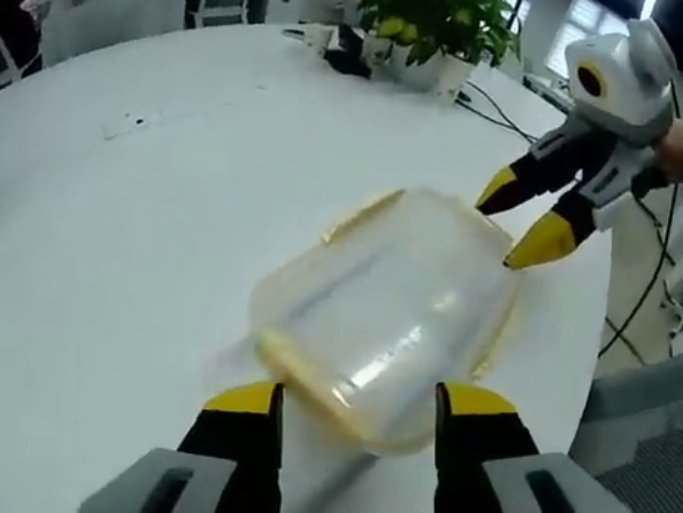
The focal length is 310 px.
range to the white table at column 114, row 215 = 23cm.
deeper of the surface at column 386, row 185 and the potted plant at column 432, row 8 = The potted plant at column 432, row 8.
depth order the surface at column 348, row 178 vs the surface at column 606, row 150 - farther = The surface at column 348, row 178.
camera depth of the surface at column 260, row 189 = 29cm.
